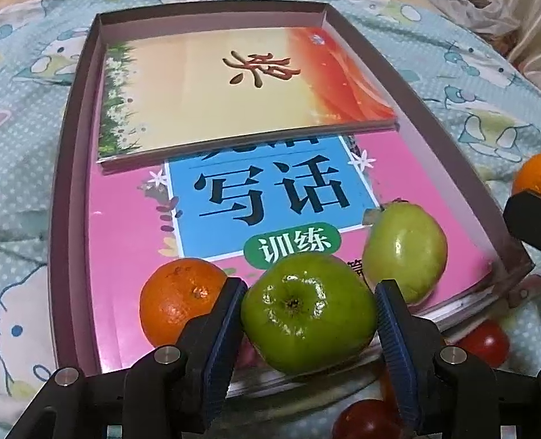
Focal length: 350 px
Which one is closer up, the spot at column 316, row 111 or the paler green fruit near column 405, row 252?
paler green fruit near column 405, row 252

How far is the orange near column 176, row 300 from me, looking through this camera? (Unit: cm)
12

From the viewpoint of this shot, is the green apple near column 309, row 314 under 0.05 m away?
no

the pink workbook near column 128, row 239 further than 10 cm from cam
yes

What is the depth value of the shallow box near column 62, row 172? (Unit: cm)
16

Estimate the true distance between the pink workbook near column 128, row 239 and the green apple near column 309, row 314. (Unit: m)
0.11

